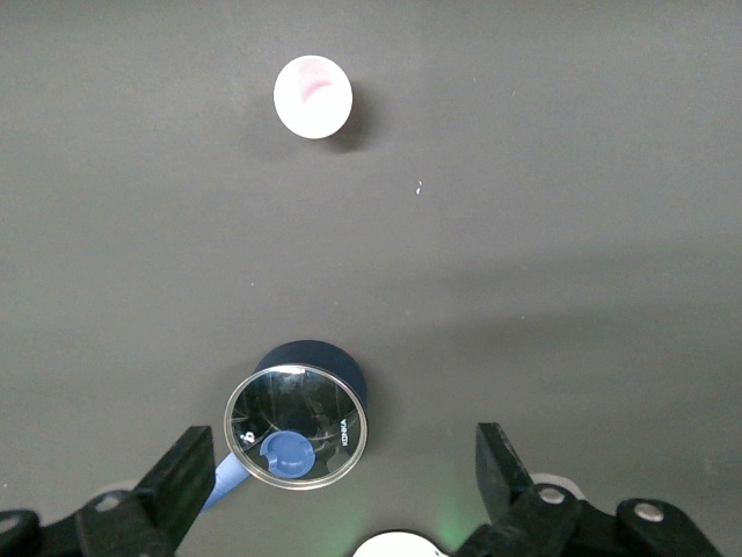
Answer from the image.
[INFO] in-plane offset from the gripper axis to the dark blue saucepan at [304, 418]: 7 cm to the left and 13 cm down
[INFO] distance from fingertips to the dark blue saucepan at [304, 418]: 39 cm
